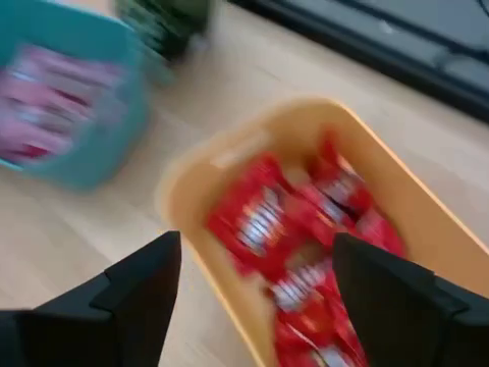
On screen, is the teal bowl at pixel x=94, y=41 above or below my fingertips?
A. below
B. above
B. above
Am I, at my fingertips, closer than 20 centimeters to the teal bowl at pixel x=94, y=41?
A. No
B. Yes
A. No
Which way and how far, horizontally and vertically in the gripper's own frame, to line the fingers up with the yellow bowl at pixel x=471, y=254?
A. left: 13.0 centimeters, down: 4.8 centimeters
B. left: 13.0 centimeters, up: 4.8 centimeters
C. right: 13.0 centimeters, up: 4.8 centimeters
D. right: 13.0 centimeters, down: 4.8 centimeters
D. right: 13.0 centimeters, down: 4.8 centimeters
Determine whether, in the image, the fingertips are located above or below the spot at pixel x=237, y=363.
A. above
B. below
A. above
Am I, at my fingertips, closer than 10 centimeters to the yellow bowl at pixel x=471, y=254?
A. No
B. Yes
A. No
